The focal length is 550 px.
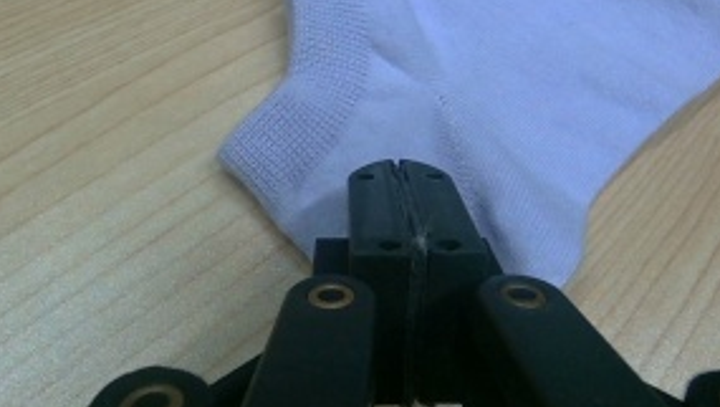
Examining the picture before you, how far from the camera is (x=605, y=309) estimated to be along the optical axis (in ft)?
0.371

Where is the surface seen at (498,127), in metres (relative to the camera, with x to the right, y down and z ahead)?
(0.032, -0.017, 0.126)

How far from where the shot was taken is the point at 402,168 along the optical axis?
0.320 feet

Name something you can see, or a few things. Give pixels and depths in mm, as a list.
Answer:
- sock (541, 41): 143 mm

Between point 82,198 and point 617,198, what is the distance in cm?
11.7

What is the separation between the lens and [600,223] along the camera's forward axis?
123mm

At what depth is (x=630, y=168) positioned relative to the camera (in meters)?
0.131

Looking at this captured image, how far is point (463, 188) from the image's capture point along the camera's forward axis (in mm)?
102

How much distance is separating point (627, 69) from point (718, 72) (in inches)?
1.03

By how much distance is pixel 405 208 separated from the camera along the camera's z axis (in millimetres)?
85

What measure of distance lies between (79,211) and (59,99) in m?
0.030

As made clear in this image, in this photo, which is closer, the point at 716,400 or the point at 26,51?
the point at 716,400

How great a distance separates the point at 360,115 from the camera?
122 millimetres

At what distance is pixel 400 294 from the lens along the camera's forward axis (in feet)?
0.246

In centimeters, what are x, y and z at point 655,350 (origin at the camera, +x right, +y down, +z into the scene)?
(5.9, 2.9, 11.0)

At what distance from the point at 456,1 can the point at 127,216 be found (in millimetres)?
98

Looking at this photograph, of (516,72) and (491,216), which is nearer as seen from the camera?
(491,216)

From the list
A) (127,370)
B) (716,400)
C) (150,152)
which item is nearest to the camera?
(716,400)
